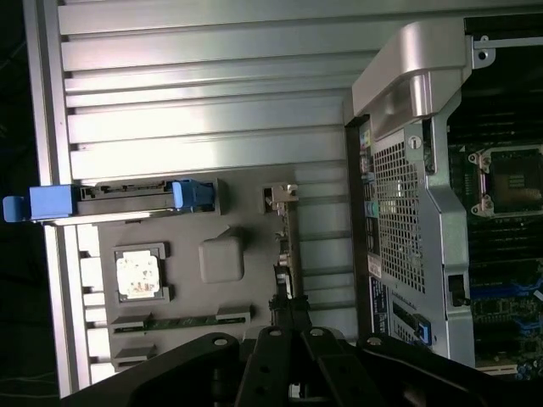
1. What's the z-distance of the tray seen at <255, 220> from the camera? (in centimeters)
37.1 centimeters
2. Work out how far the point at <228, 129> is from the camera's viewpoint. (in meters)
0.372 meters
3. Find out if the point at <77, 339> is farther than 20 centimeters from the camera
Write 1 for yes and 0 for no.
1
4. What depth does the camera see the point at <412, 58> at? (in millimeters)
206 millimeters
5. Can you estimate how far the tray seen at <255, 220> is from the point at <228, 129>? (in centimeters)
10.6 centimeters
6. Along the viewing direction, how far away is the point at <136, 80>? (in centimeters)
37.0 centimeters
